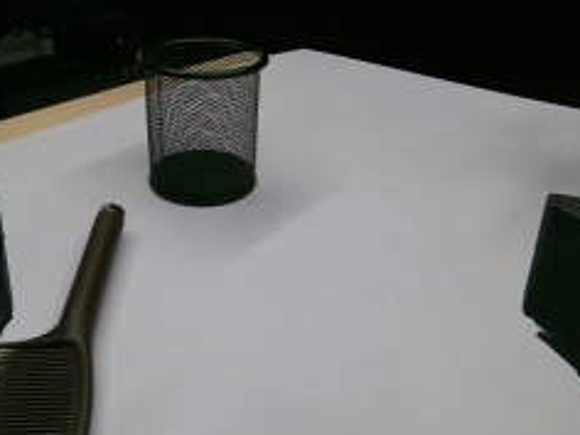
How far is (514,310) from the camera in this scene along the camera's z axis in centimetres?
31.5

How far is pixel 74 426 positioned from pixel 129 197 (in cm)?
20.4

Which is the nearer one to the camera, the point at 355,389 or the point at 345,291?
the point at 355,389

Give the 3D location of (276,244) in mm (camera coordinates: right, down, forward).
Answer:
(-10, 18, 350)

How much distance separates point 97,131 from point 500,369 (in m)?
0.384

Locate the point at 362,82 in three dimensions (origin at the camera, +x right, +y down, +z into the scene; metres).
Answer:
(0.086, -0.164, 0.659)

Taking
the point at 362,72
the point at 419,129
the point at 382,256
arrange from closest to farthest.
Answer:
the point at 382,256 → the point at 419,129 → the point at 362,72

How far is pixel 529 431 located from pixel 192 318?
166 millimetres

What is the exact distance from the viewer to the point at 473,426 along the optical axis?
0.245 meters

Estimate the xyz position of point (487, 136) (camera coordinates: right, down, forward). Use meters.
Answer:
(0.189, -0.078, 0.534)

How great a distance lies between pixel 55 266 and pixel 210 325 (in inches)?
4.20

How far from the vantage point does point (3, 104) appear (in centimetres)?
105.5

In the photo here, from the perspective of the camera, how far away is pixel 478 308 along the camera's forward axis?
315mm

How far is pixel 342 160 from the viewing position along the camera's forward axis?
0.466m

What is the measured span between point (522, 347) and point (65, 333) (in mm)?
232

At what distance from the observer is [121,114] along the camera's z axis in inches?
20.53

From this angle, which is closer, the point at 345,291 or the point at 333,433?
the point at 333,433

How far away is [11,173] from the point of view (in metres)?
0.403

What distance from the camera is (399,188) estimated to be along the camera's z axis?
43.0cm

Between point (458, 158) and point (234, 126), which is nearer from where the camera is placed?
point (234, 126)

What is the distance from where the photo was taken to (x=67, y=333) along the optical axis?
24.8 cm

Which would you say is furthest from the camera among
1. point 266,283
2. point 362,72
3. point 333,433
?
point 362,72

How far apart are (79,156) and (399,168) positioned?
0.270 metres
